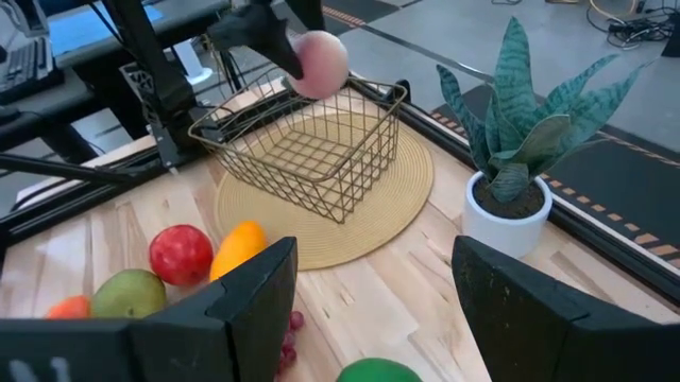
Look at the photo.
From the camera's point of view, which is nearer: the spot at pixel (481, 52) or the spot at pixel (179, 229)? The spot at pixel (179, 229).
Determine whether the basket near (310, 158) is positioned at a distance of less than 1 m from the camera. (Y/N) Y.
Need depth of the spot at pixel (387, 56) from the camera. 2.895 m.
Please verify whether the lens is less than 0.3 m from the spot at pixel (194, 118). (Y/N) N.
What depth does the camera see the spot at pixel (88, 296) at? 0.506 m.
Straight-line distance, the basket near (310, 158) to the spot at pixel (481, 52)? 2.559 m.
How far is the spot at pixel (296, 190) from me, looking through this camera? 0.548 m.
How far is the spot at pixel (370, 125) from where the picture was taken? 0.677 m.
